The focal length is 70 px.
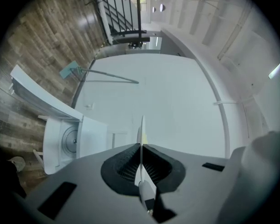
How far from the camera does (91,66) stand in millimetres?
995

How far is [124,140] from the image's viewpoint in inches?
23.44

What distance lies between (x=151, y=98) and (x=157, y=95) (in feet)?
0.239

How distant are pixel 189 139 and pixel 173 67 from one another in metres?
0.985

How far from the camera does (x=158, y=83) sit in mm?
764

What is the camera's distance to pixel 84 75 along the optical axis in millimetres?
903

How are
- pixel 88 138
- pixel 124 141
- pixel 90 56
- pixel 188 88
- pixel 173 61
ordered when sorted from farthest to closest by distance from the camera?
pixel 90 56 > pixel 173 61 > pixel 188 88 > pixel 124 141 > pixel 88 138

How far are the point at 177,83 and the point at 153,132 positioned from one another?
2.158ft

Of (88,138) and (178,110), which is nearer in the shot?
(88,138)

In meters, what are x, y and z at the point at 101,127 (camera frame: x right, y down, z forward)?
(-0.283, 0.116, 0.464)

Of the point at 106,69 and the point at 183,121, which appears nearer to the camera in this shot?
the point at 183,121

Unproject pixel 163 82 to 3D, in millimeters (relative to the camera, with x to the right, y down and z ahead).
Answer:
(283, -365, 768)

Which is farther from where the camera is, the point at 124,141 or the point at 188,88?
the point at 188,88

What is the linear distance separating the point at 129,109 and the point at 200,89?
97.3cm

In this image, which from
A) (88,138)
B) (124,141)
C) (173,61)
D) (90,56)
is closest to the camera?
(88,138)

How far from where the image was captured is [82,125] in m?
0.290

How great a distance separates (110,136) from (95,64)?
1267mm

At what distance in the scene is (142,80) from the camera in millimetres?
777

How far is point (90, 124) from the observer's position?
0.349 m

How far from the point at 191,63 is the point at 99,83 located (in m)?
1.530

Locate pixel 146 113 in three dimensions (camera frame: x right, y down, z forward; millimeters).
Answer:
(63, 9, 679)

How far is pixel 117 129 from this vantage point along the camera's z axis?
0.629 m

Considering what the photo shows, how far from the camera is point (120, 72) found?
83.8 cm
